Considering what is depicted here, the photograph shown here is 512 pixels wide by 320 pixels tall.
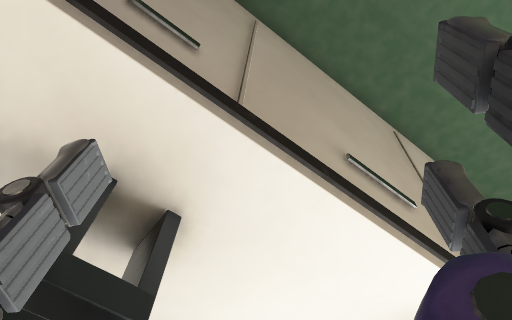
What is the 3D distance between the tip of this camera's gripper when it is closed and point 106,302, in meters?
0.21

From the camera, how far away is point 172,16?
2.266 feet

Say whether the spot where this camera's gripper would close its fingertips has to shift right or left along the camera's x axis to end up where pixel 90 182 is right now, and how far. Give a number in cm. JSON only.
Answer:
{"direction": "left", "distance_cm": 6.4}

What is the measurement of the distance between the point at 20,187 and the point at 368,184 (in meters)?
0.68

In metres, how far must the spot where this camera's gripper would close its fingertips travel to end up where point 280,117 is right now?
0.54

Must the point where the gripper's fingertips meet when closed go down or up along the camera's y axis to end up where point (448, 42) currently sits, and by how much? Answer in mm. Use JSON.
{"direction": "up", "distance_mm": 29}

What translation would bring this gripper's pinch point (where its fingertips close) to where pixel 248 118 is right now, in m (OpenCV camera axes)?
(-0.008, -0.033, 0.214)

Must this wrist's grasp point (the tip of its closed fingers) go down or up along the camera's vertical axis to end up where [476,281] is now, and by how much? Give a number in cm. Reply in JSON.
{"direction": "down", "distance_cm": 1.9}

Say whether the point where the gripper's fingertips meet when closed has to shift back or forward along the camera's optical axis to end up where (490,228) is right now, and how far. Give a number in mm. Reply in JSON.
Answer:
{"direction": "back", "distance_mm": 32}

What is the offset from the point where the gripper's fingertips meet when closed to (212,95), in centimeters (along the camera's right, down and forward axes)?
(-4.1, -5.3, 19.9)

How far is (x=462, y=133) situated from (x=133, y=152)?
1.32 meters

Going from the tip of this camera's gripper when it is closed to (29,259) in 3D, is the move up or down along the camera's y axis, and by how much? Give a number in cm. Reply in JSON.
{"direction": "down", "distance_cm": 3.6}

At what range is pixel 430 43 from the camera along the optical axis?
1.19 meters

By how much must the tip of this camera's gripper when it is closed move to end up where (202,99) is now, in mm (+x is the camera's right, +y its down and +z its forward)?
(-49, -48, 191)

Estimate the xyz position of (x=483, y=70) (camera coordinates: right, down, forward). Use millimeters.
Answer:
(60, -24, 99)

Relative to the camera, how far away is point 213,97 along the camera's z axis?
1.134 feet

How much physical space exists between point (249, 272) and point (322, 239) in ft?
0.32

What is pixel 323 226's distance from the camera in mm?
395

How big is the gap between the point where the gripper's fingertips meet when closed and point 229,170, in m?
0.22

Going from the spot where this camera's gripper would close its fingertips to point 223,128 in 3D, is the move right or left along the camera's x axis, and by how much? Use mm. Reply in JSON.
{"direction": "left", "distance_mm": 31}
